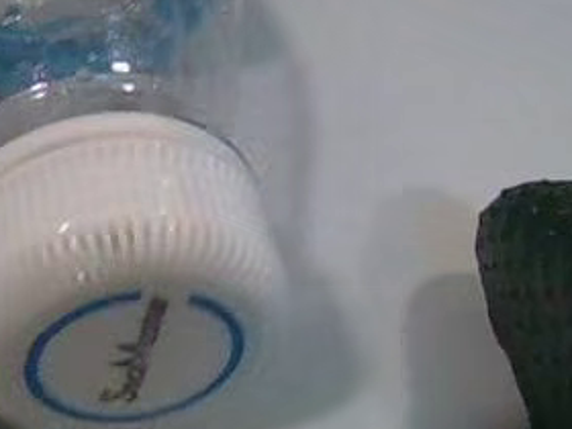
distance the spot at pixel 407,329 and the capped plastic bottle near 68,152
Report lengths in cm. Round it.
6 centimetres
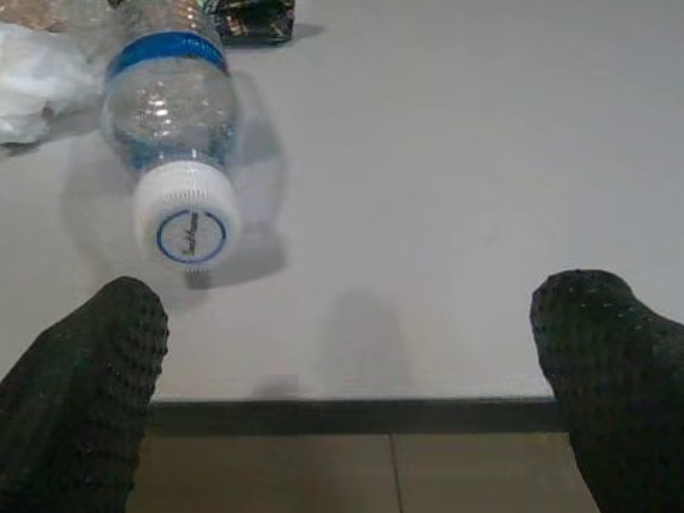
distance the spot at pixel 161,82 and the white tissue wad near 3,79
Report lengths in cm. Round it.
9 centimetres
